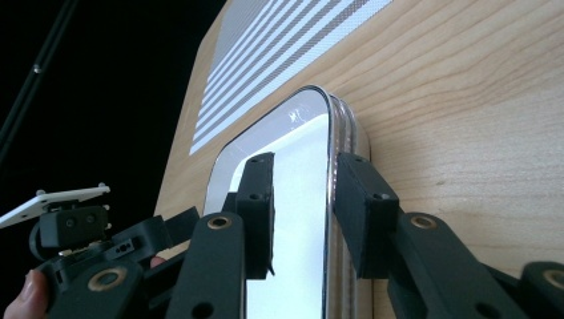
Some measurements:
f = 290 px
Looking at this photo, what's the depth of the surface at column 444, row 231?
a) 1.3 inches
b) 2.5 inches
b
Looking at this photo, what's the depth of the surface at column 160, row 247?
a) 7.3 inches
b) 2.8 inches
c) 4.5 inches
a
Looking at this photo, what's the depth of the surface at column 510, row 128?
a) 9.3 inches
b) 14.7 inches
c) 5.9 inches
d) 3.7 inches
d
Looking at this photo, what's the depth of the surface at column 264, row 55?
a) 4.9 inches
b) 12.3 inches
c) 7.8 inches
b
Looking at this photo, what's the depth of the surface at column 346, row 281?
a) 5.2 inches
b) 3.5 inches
b
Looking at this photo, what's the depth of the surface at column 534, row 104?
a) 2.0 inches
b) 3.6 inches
b
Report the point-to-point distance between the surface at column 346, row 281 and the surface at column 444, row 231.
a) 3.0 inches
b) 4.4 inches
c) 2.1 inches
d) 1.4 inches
d
